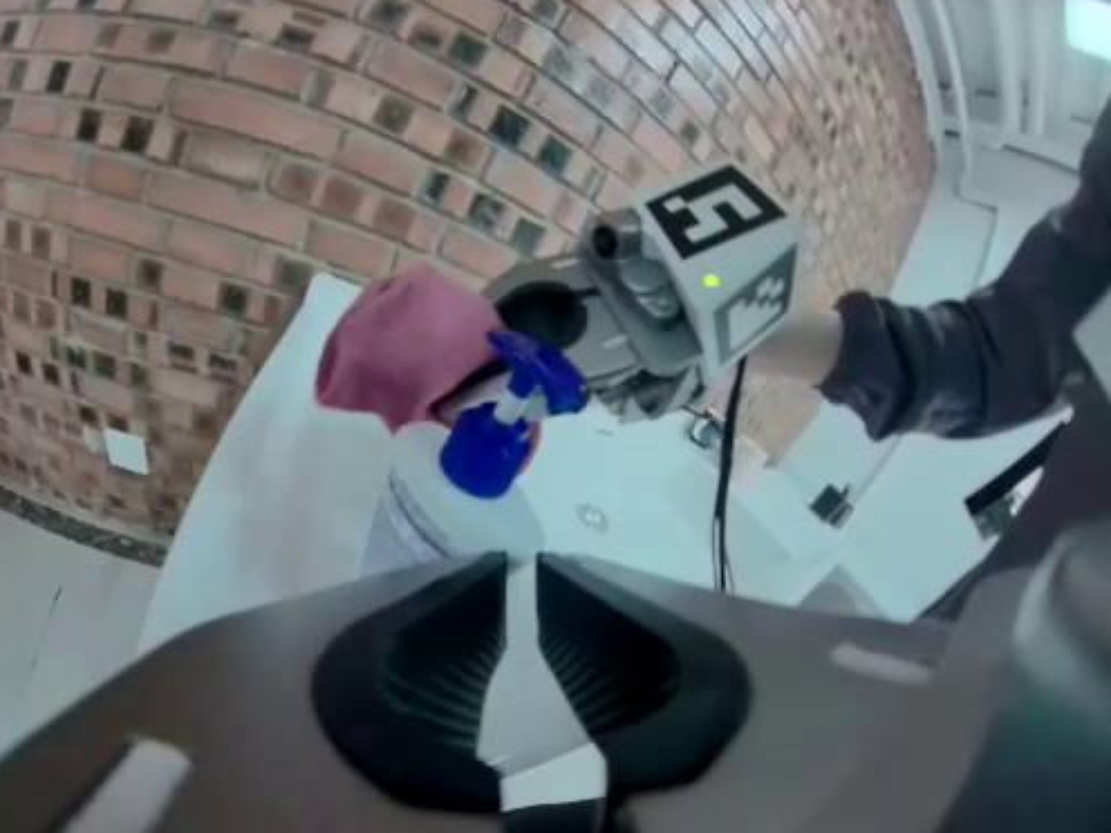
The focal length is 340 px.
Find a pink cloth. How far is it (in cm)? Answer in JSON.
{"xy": [408, 341], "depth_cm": 13.8}
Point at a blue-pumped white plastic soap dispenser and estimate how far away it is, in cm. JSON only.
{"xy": [453, 500], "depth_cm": 12.1}
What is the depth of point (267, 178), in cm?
32.7
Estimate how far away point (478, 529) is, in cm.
11.7
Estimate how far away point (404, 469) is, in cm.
11.2
